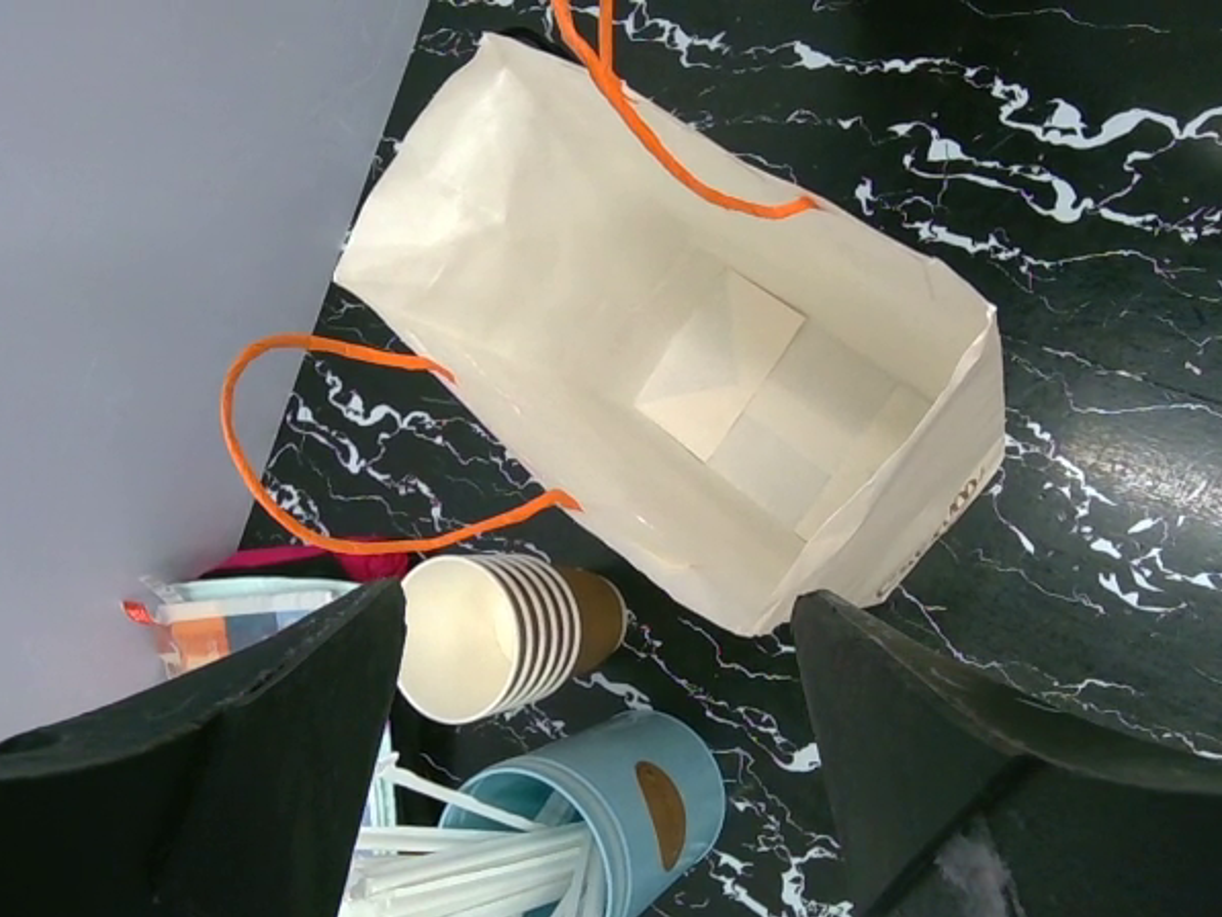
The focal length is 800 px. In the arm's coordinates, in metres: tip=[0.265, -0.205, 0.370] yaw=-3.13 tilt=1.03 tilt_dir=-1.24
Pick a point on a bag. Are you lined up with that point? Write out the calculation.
Bag: at (760, 404)
Where the gripper would land if lowered vertically: (762, 591)
Error right in the picture ~ -0.076 m
Error up in the picture ~ 0.113 m
Picture right, in the arm's axes = (cos(yaw), sin(yaw)) = (cos(-3.13), sin(-3.13)) = (-1.000, -0.012)
Picture up, in the arm's axes = (-sin(yaw), cos(yaw)) = (0.012, -1.000)
Move = error right * picture right + error up * picture up = -0.076 * (-1.000, -0.012) + 0.113 * (0.012, -1.000) = (0.077, -0.112) m
Goal = tip + move = (0.265, -0.205) + (0.077, -0.112) = (0.342, -0.317) m
Length of the move = sqrt(0.077**2 + (-0.112)**2) = 0.136 m
Lined up (within 0.02 m)? 0.136 >= 0.02, so no
